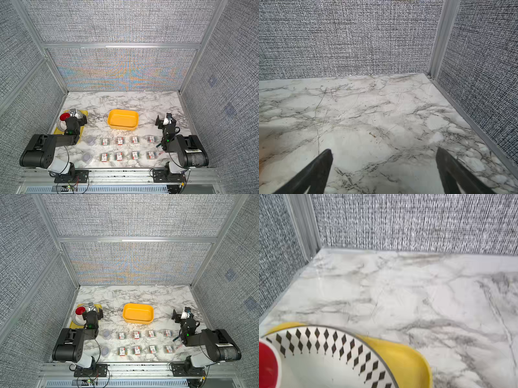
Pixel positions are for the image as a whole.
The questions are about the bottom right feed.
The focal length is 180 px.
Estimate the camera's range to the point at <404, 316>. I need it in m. I'd say 0.266 metres.
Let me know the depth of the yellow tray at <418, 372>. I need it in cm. Estimated at 19.7 centimetres.
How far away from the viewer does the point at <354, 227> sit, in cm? Maybe 43.4 centimetres.
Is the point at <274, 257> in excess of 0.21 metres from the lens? Yes
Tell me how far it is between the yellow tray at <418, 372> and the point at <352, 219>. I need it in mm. 345 millimetres or so.
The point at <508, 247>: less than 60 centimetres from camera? Yes
